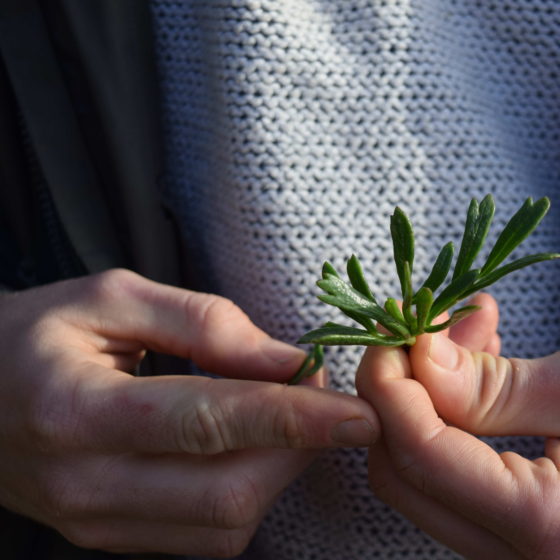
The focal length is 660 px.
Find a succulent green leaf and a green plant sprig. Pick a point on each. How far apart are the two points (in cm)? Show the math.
Succulent green leaf: pixel (348, 337), depth ≈ 14.9 cm
Green plant sprig: pixel (423, 297), depth ≈ 14.5 cm
Gap in the image plane ≈ 1.9 cm
Depth gap = 14.9 - 14.5 = 0.4 cm
Total distance = √(gap in the image plane² + depth gap²) = √(1.9² + 0.4²) = 1.9 cm
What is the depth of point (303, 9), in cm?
23.4
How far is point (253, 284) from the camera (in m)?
0.233
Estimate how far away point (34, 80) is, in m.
0.235
